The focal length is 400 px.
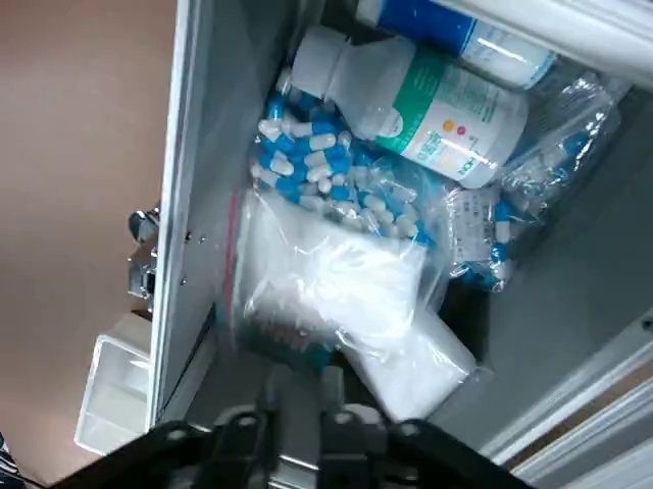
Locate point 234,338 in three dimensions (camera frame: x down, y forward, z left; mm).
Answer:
(66, 282, 67)

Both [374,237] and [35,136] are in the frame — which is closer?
[374,237]

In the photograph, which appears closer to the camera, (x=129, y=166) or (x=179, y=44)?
(x=179, y=44)

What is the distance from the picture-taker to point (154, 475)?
0.093 meters

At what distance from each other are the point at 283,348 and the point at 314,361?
24mm

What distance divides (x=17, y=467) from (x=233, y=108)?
764 millimetres

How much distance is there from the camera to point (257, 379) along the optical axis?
0.268m

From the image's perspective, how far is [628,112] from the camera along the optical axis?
0.543 ft

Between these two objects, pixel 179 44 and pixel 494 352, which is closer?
pixel 179 44

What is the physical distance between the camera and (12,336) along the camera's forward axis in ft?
1.324

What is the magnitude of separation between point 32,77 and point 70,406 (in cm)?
39.8

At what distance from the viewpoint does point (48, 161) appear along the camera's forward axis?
10.60 inches

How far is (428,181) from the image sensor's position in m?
0.195

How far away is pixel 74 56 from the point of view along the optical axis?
0.224 meters

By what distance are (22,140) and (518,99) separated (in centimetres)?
30.1

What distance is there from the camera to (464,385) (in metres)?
0.215

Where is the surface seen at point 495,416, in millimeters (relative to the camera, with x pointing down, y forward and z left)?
(78, 179, -76)

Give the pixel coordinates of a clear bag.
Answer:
[336,295]
